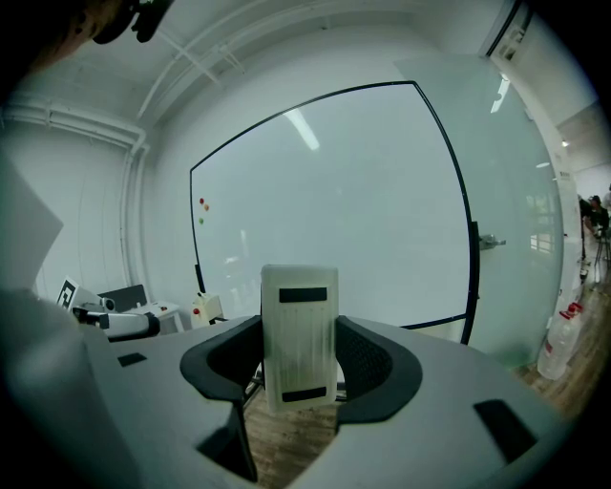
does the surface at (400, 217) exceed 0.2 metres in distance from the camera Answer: Yep
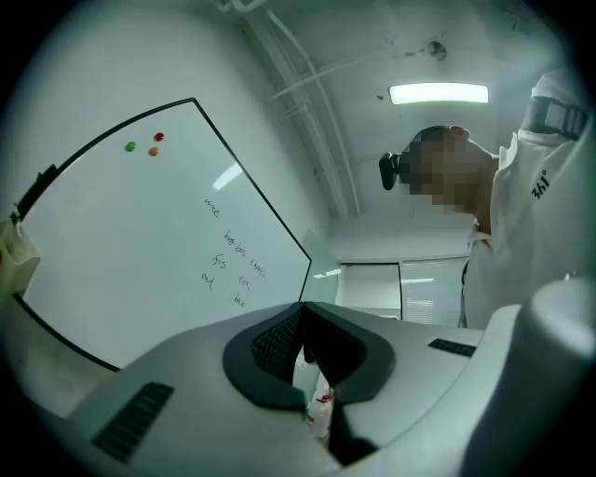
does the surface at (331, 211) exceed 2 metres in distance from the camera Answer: Yep
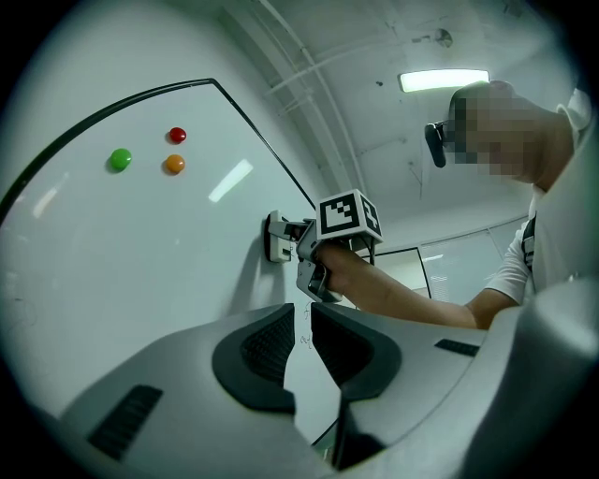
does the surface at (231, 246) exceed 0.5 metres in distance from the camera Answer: Nope
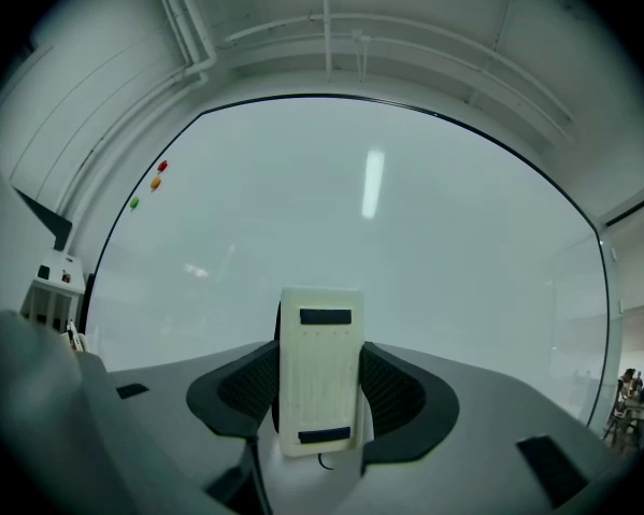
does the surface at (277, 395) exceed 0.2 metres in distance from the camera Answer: Nope
